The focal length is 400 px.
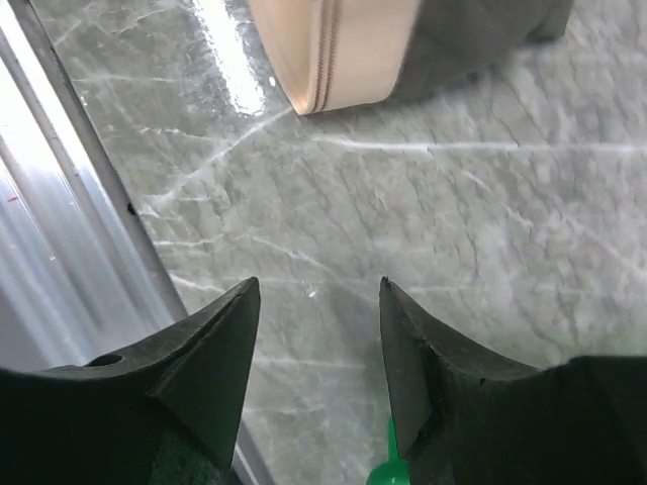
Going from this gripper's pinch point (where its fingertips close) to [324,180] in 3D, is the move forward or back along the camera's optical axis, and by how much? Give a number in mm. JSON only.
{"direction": "forward", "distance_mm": 54}

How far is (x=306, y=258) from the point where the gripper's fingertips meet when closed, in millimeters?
67

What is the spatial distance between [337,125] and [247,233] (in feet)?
0.24

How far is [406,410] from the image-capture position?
0.09 m

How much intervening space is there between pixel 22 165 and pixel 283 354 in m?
0.18

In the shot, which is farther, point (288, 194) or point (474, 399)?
point (288, 194)

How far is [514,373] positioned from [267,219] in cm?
16.4

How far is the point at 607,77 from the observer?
180 mm

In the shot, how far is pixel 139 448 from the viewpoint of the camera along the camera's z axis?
6.3cm

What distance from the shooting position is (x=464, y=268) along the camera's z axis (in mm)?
211

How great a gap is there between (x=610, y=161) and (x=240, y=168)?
7.18 inches

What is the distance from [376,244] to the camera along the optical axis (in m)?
0.21

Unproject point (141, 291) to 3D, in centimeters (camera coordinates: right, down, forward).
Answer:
(-11.0, 2.9, 22.8)

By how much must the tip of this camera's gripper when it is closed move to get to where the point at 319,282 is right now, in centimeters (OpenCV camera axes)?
(-0.1, 0.5, 7.0)

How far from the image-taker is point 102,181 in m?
0.21

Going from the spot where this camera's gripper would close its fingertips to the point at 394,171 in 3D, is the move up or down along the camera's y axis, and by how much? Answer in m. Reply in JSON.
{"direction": "up", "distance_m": 0.053}

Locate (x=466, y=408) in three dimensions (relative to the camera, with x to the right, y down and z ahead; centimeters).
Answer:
(1.7, 2.2, 5.1)

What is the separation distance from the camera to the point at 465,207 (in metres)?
0.20

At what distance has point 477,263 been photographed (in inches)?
8.24

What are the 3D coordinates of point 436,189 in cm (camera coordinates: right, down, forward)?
(5.3, -2.6, 20.0)

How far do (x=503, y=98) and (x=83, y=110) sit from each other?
210mm

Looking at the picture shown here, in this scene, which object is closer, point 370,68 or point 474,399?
point 474,399

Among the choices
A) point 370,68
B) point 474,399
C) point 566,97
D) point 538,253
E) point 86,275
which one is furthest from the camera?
point 86,275

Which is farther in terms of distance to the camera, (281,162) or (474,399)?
(281,162)

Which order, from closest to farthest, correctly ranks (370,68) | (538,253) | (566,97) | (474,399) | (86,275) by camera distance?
(474,399), (370,68), (566,97), (538,253), (86,275)

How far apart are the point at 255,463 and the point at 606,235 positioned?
24.8 centimetres

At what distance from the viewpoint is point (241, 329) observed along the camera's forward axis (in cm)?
12.0
